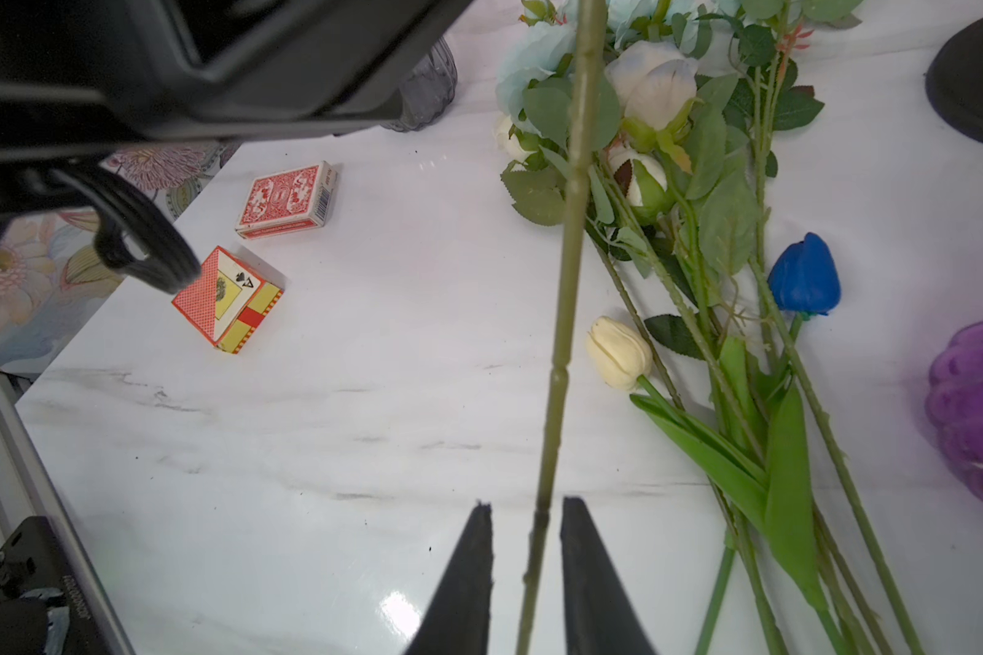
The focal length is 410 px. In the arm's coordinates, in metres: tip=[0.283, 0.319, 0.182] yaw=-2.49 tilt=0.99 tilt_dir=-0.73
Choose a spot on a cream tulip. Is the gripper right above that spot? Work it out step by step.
Cream tulip: pixel (616, 354)
Spot straight below the gripper: (602, 539)
Gap right in the picture ≈ 0.019 m
Gap up in the picture ≈ 0.090 m
Picture right, in the arm's axes = (cos(yaw), sin(yaw)) = (cos(-2.49), sin(-2.49)) = (-0.795, -0.606)
Picture up, in the arm's axes = (-sin(yaw), cos(yaw)) = (0.606, -0.795)
Move = gap right × picture right + gap up × picture up = 0.019 × (-0.795, -0.606) + 0.090 × (0.606, -0.795) = (0.039, -0.083) m
Target = tip + move = (0.283, 0.319) + (0.039, -0.083) = (0.322, 0.236) m
Distance to move = √(0.039² + (-0.083)²) = 0.092 m
Lined up (within 0.02 m)? 0.092 ≥ 0.02, so no
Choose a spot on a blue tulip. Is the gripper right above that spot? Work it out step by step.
Blue tulip: pixel (803, 273)
Spot straight below the gripper: (602, 539)
Gap right in the picture ≈ 0.126 m
Gap up in the picture ≈ 0.123 m
Picture right, in the arm's axes = (cos(yaw), sin(yaw)) = (cos(-2.49), sin(-2.49)) = (-0.795, -0.606)
Picture up, in the arm's axes = (-sin(yaw), cos(yaw)) = (0.606, -0.795)
Move = gap right × picture right + gap up × picture up = 0.126 × (-0.795, -0.606) + 0.123 × (0.606, -0.795) = (-0.026, -0.174) m
Target = tip + move = (0.283, 0.319) + (-0.026, -0.174) = (0.257, 0.145) m
Distance to move = √((-0.026)² + (-0.174)²) = 0.176 m
Lined up (within 0.02 m)? 0.176 ≥ 0.02, so no
